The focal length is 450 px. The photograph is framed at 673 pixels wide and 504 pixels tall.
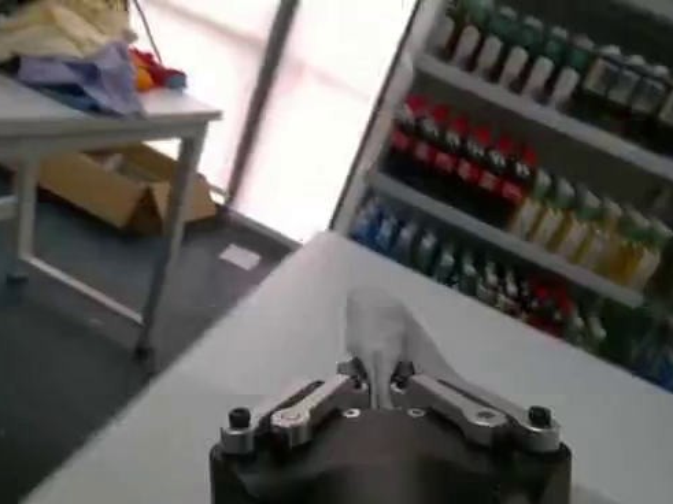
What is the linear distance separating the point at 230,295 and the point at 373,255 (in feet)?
3.75

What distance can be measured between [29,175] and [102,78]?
23.55 inches

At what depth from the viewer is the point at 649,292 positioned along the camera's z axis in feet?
4.14

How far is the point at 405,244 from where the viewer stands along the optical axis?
1.40 m

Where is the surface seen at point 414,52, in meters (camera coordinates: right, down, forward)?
(0.226, -0.573, 1.299)

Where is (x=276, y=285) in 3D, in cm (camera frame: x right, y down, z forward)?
(-6.3, 3.5, 47.8)

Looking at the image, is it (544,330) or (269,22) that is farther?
(269,22)

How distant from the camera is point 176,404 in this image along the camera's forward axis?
0.30 metres

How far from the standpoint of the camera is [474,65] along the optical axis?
1272 millimetres

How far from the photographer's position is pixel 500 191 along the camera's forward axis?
4.258ft

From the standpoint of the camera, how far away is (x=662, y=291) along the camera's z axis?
1.22 m

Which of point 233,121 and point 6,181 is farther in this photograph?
point 233,121

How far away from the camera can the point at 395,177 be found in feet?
4.51

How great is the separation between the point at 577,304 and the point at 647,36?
830mm

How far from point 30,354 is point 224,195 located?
1228mm

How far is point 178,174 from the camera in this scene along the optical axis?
1117 mm

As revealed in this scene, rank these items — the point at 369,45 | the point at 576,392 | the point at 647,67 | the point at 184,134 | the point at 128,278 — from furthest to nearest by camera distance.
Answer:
1. the point at 369,45
2. the point at 128,278
3. the point at 647,67
4. the point at 184,134
5. the point at 576,392
